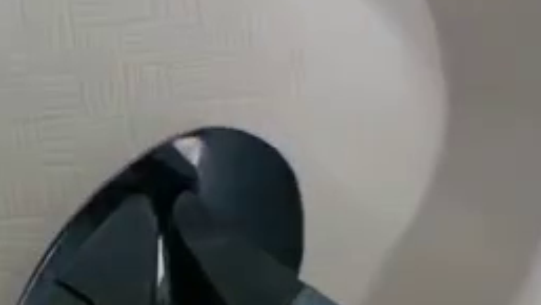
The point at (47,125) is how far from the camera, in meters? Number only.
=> 0.115
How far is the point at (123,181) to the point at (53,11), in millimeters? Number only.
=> 33
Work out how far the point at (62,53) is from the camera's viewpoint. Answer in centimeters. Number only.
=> 11.7
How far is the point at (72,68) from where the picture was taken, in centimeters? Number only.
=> 11.7
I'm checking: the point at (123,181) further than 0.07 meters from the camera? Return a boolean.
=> true
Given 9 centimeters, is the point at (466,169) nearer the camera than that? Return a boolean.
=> false
